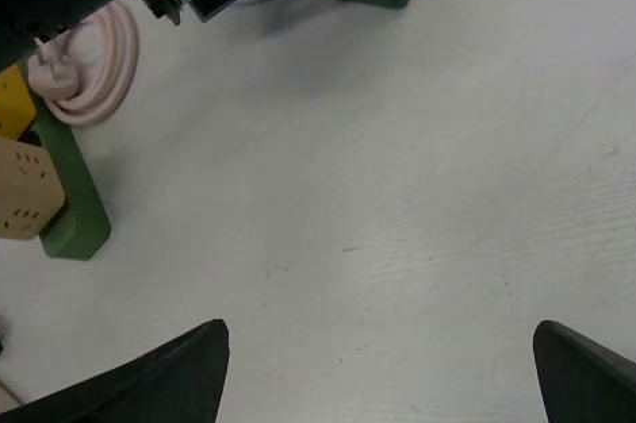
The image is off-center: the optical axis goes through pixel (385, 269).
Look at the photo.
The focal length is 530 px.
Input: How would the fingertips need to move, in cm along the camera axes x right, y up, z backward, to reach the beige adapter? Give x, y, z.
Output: [-25.6, 7.0, -20.5]
